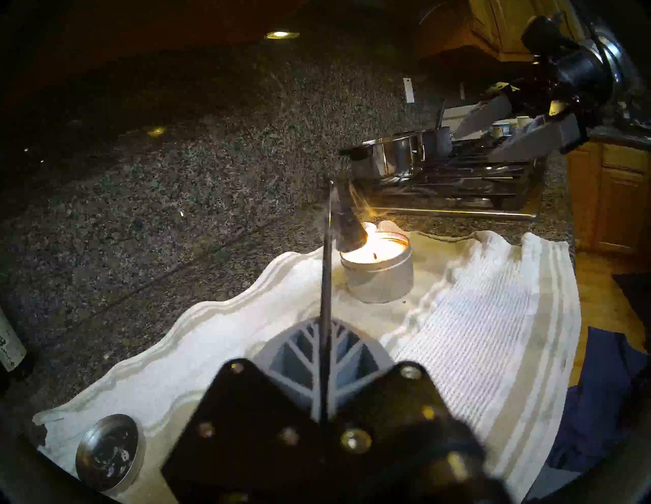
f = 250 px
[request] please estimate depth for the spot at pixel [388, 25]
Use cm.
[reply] 88.2 cm.
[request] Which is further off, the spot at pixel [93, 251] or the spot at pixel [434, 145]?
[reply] The spot at pixel [434, 145].
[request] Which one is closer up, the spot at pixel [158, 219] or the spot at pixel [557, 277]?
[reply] The spot at pixel [557, 277].
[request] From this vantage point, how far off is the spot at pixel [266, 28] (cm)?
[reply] 48.5 cm.
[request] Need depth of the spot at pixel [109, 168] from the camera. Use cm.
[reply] 39.6 cm.
